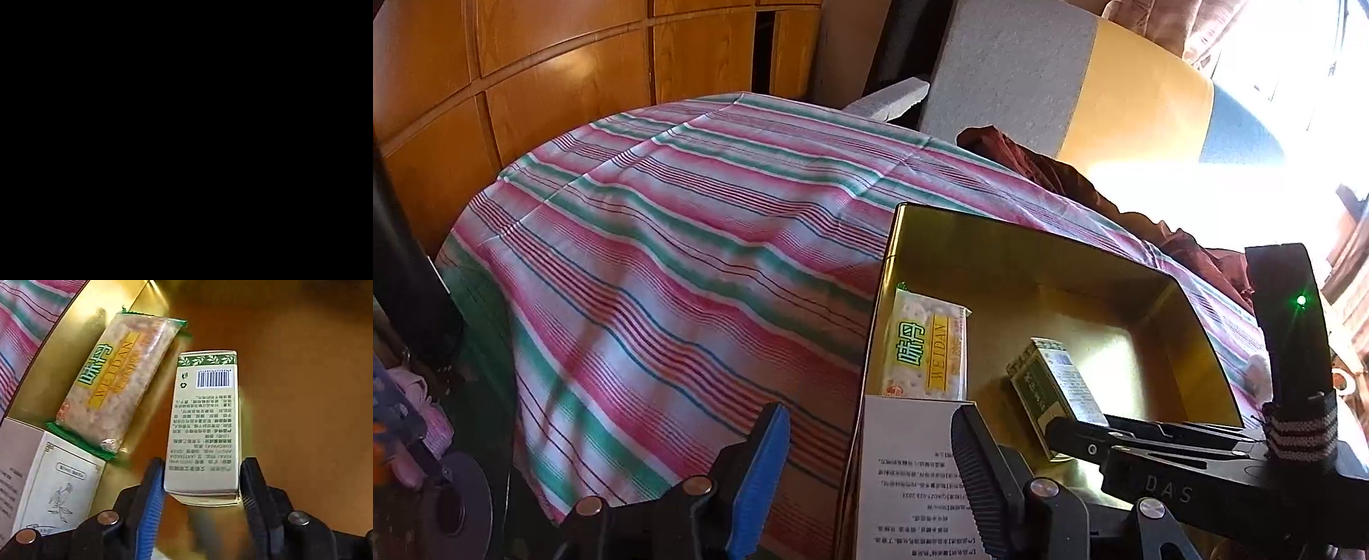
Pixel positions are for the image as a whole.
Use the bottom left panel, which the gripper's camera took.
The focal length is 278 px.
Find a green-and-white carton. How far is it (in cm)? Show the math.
Position in the image: (203, 424)
Edges: (169, 425), (240, 430)
Apparent span = √((240 − 169)² + (430 − 425)²) = 71 px
Actual span ≈ 3.0 cm
Depth = focal length × actual span / apparent span = 278 × 3.0 / 71 = 11.7 cm
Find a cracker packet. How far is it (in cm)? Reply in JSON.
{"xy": [119, 383], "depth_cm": 16.5}
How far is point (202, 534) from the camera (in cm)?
13.0
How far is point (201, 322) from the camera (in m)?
0.19
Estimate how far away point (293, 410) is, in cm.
14.6
